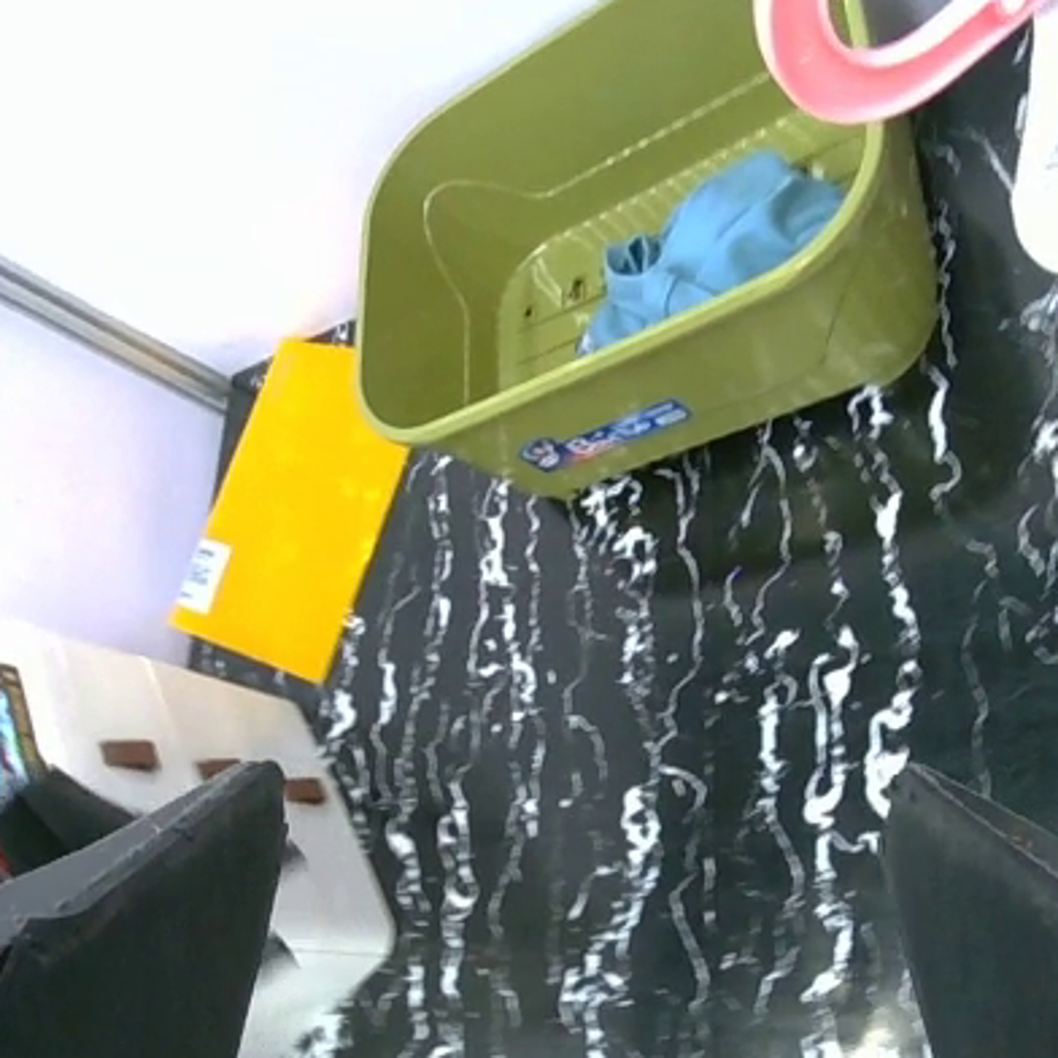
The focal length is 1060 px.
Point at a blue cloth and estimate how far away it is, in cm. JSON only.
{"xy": [751, 217], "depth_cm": 66.0}
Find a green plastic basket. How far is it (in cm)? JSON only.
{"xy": [570, 155], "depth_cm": 80.4}
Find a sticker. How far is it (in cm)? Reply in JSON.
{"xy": [549, 452], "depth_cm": 71.9}
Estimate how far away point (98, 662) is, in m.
0.774
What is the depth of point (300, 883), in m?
0.763
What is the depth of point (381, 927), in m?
0.799
